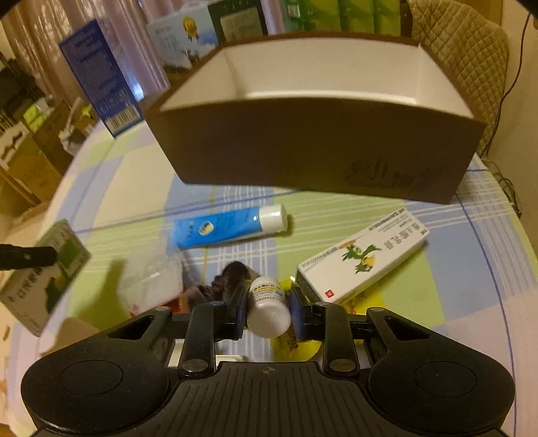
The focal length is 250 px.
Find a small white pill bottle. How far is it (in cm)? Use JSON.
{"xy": [268, 303], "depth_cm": 11.6}
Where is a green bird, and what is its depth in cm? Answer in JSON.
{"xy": [361, 256], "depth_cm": 18.5}
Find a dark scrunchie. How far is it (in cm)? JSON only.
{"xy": [229, 279], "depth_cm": 19.8}
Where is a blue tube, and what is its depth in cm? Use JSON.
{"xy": [229, 227], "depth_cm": 25.9}
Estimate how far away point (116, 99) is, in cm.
40.7
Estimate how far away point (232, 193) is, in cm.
30.2
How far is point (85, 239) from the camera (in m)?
0.322
